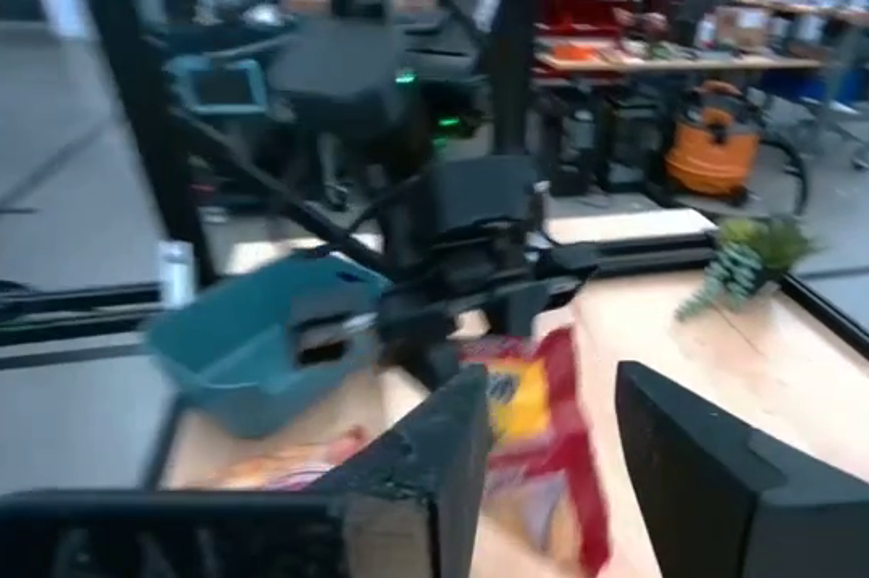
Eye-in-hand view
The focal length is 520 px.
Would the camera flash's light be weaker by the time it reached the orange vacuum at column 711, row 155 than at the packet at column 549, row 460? yes
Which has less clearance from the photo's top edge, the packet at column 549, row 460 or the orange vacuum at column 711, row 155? the orange vacuum
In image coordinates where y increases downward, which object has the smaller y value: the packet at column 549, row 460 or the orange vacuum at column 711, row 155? the orange vacuum
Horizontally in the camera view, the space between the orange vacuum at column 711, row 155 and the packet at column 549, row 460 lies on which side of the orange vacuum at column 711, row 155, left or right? left
